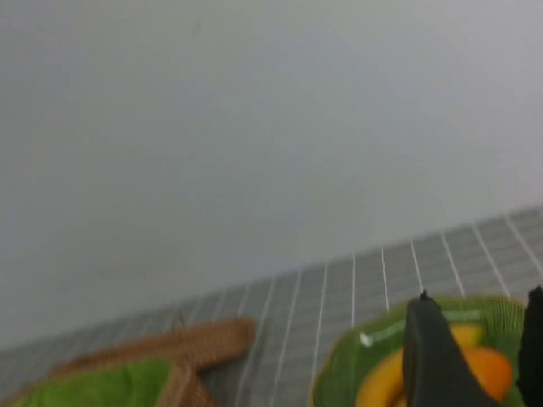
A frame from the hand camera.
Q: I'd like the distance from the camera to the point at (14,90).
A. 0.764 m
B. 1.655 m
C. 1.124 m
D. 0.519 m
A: A
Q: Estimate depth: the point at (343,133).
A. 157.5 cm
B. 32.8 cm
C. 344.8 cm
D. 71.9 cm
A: D
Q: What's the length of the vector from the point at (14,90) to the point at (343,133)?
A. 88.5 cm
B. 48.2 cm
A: B
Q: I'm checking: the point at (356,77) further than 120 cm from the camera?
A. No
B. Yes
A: A
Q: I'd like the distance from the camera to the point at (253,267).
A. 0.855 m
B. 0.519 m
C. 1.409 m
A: A
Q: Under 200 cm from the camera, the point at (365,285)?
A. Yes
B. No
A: A
